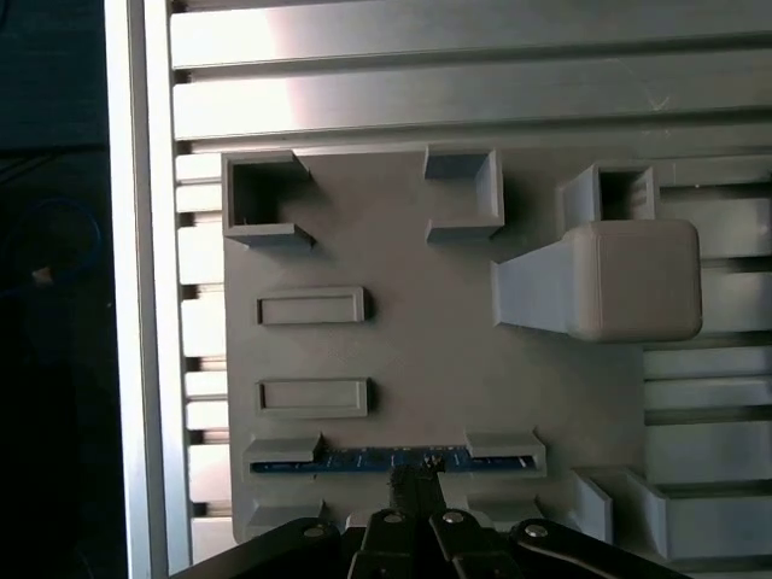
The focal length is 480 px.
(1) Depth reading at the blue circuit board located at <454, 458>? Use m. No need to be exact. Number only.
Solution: 0.24
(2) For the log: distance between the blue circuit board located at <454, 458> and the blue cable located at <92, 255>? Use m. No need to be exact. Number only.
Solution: 1.15
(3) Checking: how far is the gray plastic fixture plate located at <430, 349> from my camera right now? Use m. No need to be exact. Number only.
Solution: 0.25
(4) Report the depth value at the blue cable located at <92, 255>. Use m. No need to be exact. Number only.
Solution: 1.11
